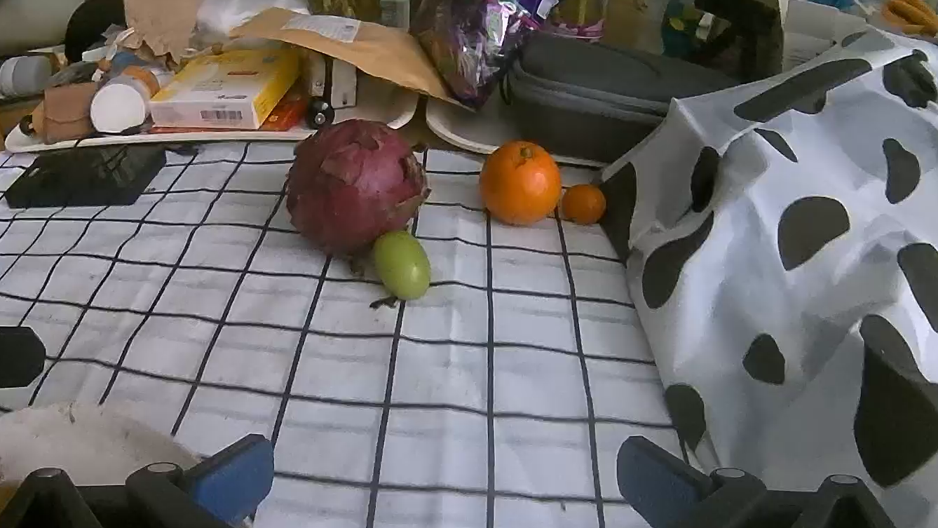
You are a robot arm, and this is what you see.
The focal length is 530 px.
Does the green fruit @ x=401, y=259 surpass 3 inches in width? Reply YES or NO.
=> NO
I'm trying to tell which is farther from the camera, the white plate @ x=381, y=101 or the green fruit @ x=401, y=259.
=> The white plate
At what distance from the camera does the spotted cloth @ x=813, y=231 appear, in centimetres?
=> 23.2 centimetres
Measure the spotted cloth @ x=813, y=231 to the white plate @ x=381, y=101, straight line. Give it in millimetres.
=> 358 millimetres
